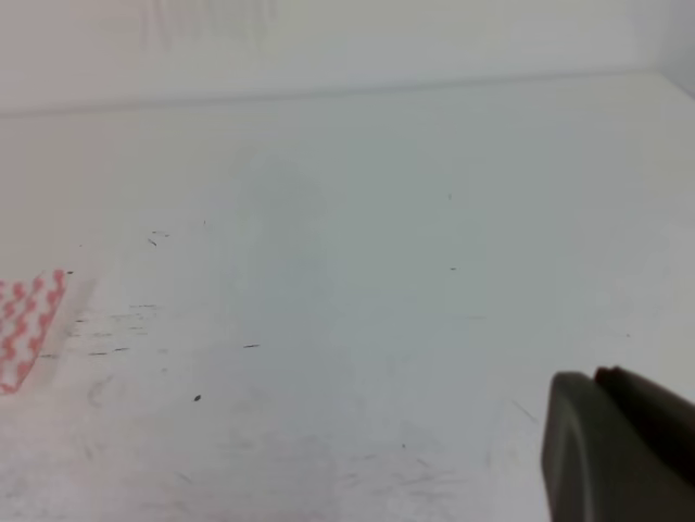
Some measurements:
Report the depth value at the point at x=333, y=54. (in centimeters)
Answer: 72.6 centimeters
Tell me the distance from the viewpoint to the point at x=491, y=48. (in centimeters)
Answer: 72.8 centimeters
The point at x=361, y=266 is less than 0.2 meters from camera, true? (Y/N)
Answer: N
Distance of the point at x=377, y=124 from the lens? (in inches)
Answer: 25.8 inches
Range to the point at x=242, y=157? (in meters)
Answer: 0.613 meters
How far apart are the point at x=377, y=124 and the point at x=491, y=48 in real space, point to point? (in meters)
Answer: 0.178 meters
